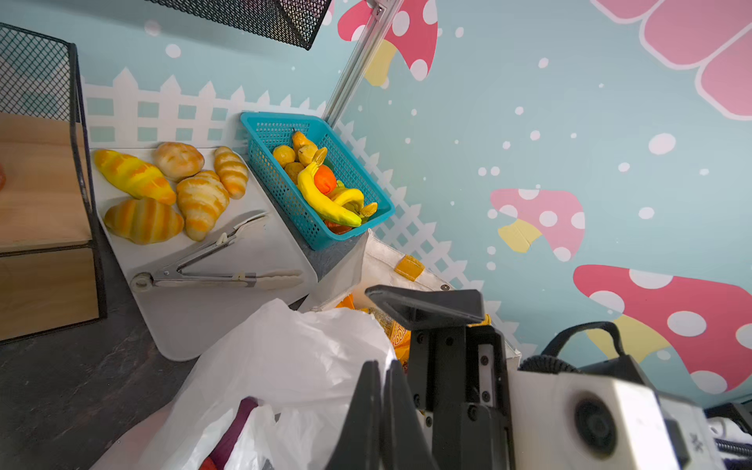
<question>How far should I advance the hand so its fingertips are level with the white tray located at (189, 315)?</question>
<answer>around 23.4 centimeters</answer>
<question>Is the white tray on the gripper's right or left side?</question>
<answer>left</answer>
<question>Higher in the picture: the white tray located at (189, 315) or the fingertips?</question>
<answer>the white tray located at (189, 315)</answer>
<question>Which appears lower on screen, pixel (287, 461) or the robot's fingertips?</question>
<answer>pixel (287, 461)</answer>
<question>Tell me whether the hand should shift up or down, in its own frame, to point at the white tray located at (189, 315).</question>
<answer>down</answer>
